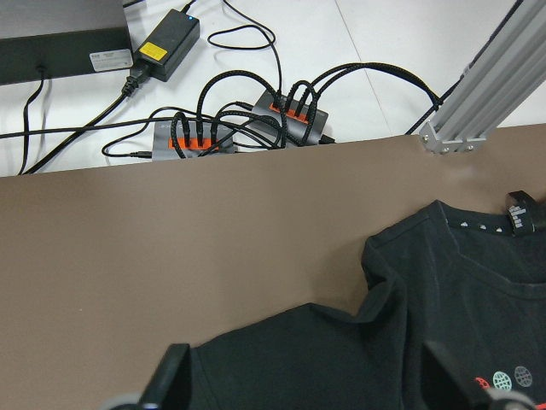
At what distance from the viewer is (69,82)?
50.8 centimetres

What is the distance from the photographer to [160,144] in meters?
0.457

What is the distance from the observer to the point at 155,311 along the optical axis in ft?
1.072

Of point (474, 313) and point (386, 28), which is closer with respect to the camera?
point (474, 313)

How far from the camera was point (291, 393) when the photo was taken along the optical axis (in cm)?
31.1

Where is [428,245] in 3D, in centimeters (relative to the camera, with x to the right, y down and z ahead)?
(15.3, 3.8, 39.1)

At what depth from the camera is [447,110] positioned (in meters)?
0.419

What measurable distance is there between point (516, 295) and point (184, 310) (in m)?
0.315

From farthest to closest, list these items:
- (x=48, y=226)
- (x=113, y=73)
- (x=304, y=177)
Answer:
(x=113, y=73) > (x=304, y=177) > (x=48, y=226)

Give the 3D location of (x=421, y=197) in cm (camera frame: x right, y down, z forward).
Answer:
(16.0, -1.0, 43.1)

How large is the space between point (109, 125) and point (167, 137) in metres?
0.064

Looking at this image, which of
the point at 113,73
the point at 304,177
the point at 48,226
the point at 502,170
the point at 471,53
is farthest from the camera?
the point at 471,53

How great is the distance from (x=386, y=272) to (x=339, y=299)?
50mm

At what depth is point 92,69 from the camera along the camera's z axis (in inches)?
20.31

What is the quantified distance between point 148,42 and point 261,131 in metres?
0.198

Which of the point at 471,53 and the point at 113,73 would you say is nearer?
the point at 113,73

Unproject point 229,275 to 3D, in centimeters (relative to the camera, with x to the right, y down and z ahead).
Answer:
(-3.9, 6.1, 35.3)

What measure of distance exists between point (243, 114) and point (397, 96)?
28.5cm

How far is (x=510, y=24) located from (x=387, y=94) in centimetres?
27.6

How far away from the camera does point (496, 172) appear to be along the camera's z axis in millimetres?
464

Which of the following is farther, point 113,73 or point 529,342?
point 113,73

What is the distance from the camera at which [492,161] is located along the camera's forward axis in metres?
0.471

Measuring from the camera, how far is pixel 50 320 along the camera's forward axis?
12.19 inches
